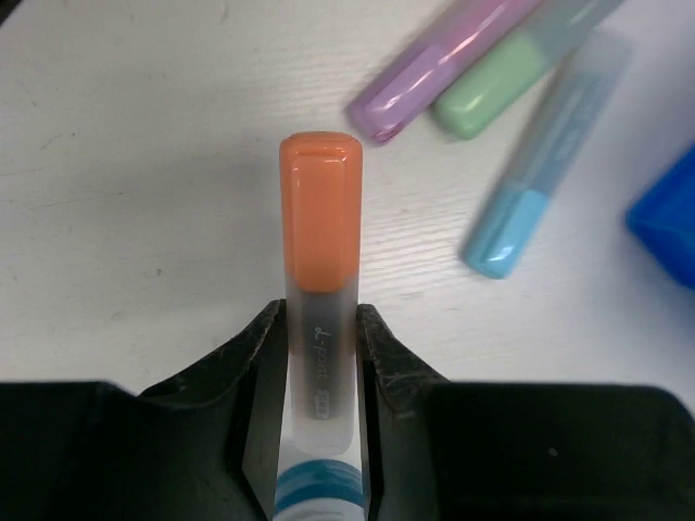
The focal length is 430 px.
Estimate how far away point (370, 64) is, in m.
0.188
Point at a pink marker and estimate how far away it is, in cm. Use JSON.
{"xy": [474, 24], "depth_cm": 17.4}
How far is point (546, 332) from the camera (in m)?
0.235
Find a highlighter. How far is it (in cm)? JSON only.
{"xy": [319, 162], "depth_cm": 11.3}
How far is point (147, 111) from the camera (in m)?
0.184
